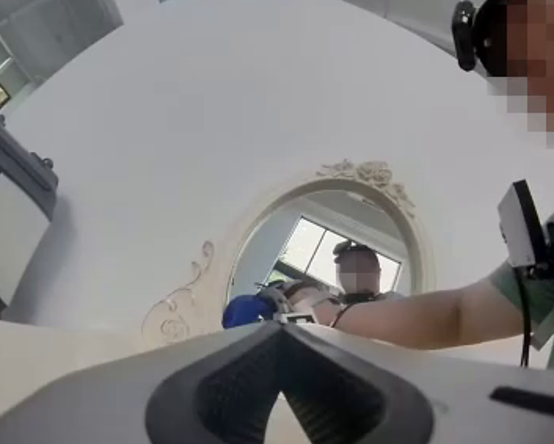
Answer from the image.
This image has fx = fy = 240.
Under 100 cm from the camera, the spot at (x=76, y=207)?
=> Yep.
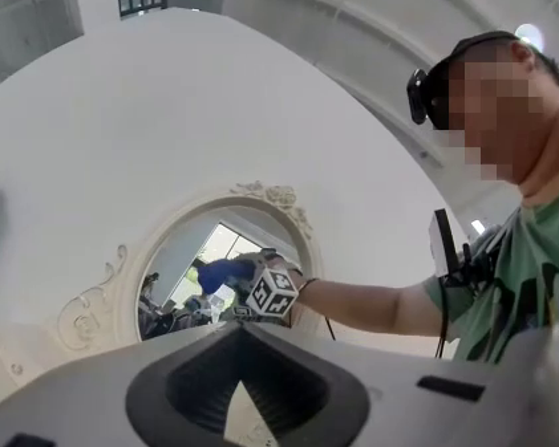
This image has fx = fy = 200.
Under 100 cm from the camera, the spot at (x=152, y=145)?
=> Yep.
